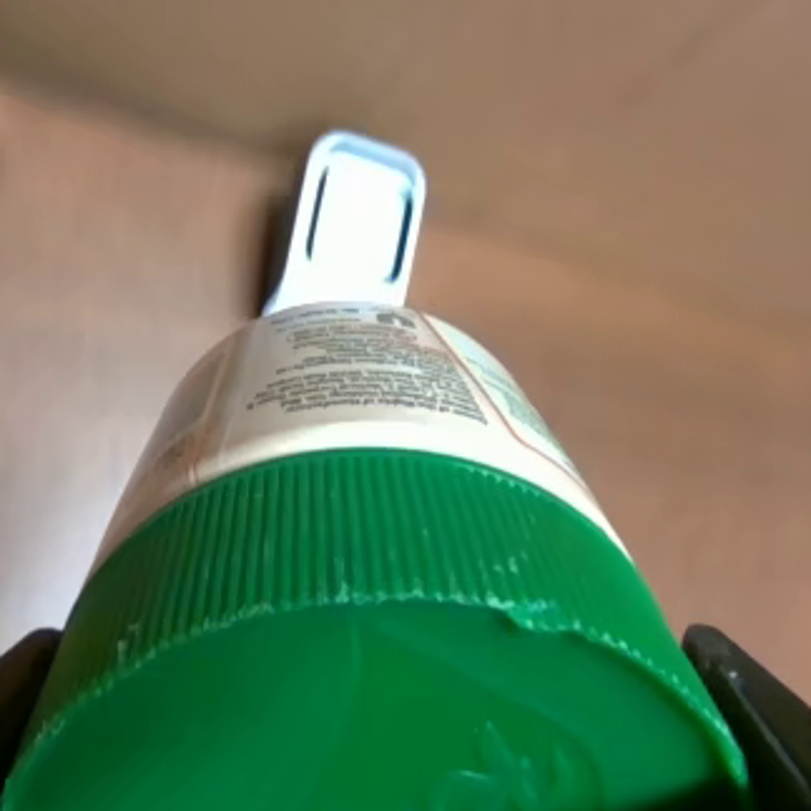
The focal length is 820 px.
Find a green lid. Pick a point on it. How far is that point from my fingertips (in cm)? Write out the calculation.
Where the fingertips would meet: pixel (321, 678), depth ≈ 9.5 cm
Green lid: pixel (372, 659), depth ≈ 6.2 cm
Ahead = object depth - fingertip depth = 6.2 - 9.5 = -3.3 cm
Right of the fingertips ≈ 0.4 cm
Down from the fingertips ≈ -1.3 cm
Distance = √(ahead² + right² + down²) = √((-3.3)² + 0.4² + (-1.3)²) = 3.6 cm
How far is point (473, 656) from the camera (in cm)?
6.2
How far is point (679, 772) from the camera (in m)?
0.065
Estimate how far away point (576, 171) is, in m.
0.632
